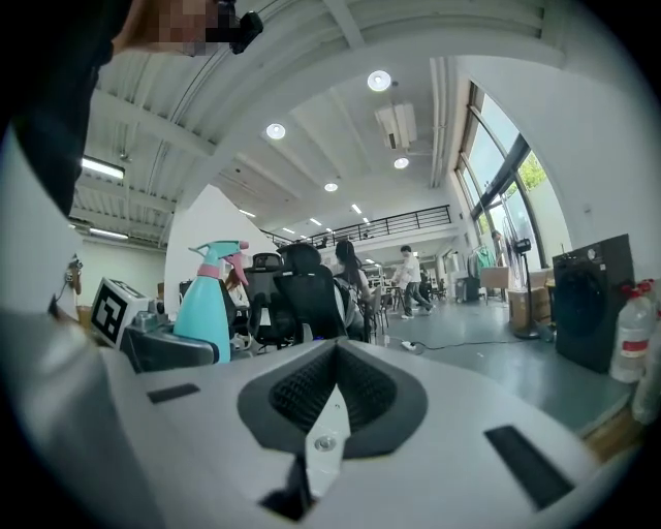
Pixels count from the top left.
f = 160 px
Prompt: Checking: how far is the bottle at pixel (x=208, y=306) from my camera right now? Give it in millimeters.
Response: Roughly 162 mm from the viewpoint.

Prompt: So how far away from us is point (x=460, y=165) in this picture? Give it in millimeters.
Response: It's about 3840 mm away.

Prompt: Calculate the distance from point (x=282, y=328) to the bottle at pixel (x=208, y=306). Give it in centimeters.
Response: Around 135 cm, point to point.

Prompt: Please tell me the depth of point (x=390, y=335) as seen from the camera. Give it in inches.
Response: Maybe 94 in.

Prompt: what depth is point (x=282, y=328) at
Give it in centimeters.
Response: Looks like 135 cm.

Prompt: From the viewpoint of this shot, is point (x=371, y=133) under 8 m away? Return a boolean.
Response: true

